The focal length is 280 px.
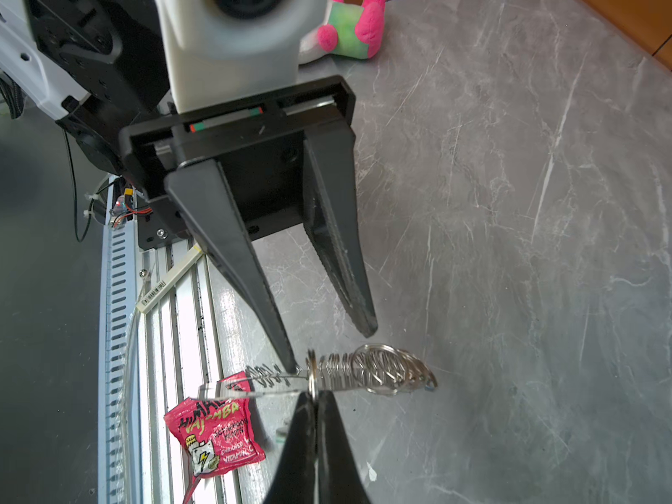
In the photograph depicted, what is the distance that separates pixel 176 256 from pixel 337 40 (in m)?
0.39

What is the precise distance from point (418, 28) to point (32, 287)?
2.303 feet

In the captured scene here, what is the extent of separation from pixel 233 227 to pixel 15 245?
1.610 ft

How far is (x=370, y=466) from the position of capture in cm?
26.8

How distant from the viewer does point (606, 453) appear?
0.27 metres

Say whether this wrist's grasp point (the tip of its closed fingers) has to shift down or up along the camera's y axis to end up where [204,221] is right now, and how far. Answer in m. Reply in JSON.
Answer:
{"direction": "up", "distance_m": 0.059}

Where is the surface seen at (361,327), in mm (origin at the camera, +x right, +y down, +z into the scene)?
(10, 28, 116)

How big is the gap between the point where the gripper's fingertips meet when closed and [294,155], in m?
0.09

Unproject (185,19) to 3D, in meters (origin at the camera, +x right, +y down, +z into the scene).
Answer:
(-0.033, -0.047, 0.058)

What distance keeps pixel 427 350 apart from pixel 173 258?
32.1cm

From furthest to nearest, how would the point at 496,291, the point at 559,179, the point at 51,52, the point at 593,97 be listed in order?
the point at 593,97 > the point at 559,179 > the point at 496,291 > the point at 51,52

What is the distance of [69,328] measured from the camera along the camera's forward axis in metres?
0.32

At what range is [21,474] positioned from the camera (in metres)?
0.27

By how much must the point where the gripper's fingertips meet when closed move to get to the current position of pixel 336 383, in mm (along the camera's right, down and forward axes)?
(6, -3, 10)

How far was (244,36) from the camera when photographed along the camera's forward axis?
6.6 cm

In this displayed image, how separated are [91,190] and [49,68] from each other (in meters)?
0.23

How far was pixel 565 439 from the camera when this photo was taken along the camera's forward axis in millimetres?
274

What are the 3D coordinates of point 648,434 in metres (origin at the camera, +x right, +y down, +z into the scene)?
(0.278, 0.152, 0.276)

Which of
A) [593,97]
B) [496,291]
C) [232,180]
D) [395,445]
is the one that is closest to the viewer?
[232,180]

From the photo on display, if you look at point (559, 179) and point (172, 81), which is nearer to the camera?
point (172, 81)

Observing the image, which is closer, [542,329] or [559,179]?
[542,329]

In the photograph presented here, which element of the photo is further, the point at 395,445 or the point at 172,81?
the point at 395,445

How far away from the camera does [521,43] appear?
48.0 centimetres

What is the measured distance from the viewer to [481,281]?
331mm

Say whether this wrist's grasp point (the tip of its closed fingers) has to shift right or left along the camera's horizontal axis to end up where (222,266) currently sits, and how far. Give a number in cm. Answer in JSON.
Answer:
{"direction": "left", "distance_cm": 3.6}

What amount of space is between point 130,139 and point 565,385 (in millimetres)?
388

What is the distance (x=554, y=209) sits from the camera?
363mm
